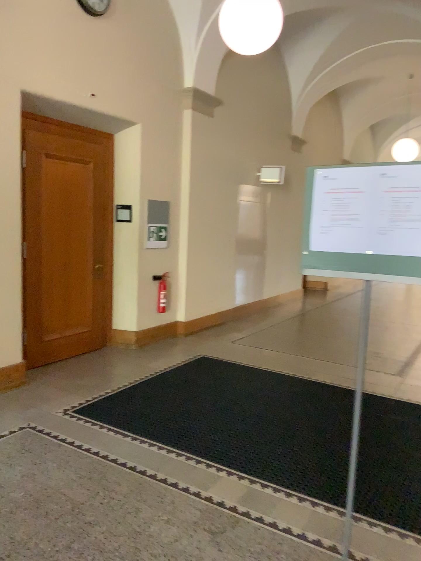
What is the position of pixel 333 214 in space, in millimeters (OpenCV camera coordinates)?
(439, -212, 1665)

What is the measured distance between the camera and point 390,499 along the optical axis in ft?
9.13

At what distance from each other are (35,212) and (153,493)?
293cm

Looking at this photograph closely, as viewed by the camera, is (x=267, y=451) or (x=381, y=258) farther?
(x=267, y=451)

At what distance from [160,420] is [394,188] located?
2790mm

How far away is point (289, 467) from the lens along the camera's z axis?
10.2ft

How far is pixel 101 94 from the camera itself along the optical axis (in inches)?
187

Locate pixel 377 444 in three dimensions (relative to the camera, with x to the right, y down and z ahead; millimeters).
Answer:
(1240, 1263, 3467)

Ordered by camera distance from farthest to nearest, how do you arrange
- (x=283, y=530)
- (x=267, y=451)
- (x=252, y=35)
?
(x=252, y=35) → (x=267, y=451) → (x=283, y=530)

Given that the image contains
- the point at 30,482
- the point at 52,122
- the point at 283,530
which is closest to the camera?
the point at 283,530

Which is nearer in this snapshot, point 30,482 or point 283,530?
point 283,530

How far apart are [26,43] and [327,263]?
3.62 meters

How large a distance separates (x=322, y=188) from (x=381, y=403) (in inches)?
129

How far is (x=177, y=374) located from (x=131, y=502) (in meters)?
2.16

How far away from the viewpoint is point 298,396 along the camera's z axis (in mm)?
4344

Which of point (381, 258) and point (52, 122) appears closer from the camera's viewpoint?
point (381, 258)

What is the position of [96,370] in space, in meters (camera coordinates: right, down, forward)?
(-1.17, 1.00, 4.86)

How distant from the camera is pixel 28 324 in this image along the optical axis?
452 cm

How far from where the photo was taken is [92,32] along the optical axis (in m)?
4.62

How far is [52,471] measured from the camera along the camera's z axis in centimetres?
292

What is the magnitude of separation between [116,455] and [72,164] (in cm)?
312

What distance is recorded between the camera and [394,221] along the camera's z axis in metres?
1.55

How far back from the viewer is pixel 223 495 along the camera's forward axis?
2754 millimetres
